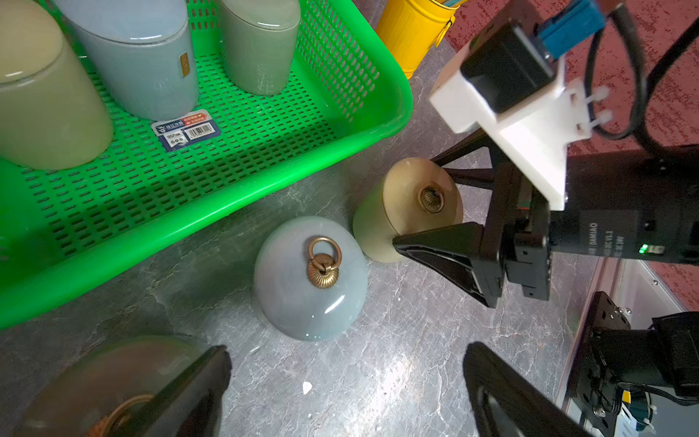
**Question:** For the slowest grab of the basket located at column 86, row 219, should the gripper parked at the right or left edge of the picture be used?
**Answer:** Right

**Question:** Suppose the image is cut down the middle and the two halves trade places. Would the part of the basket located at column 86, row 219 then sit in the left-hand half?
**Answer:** No

